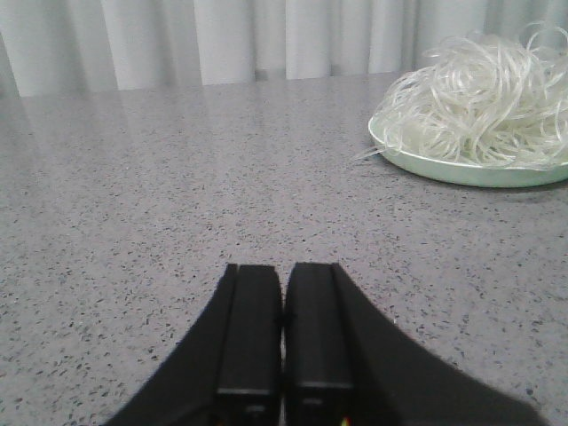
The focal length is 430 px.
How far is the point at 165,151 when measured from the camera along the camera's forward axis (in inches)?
16.85

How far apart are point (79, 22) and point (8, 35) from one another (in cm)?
9.9

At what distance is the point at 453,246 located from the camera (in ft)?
0.839

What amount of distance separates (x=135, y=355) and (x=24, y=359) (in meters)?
0.050

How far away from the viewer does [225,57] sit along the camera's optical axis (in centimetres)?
67.3

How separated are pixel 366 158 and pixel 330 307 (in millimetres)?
299

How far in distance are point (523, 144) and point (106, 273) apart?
302 millimetres

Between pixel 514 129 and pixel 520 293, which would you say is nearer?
pixel 520 293

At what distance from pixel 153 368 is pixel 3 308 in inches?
3.98

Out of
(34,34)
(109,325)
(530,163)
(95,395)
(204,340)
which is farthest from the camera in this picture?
(34,34)

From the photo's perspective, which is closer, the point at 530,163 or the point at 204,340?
the point at 204,340

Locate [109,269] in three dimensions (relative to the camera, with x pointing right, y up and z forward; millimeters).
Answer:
(-102, -44, 254)

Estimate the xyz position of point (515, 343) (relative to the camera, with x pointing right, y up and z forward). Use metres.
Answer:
(0.099, -0.064, 0.189)

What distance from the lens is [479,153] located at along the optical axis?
32.5cm

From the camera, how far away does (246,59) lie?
68.5 centimetres

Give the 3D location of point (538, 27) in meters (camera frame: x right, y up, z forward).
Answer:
(0.390, 0.256, 0.675)

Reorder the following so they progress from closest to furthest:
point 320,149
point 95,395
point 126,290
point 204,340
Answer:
point 204,340
point 95,395
point 126,290
point 320,149

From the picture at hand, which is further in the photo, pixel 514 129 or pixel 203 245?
pixel 514 129

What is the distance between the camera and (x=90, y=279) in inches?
9.74

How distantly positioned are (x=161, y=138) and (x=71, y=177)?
0.107m

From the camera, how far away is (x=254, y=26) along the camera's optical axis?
677 mm

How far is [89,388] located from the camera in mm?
180

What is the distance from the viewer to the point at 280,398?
0.250ft
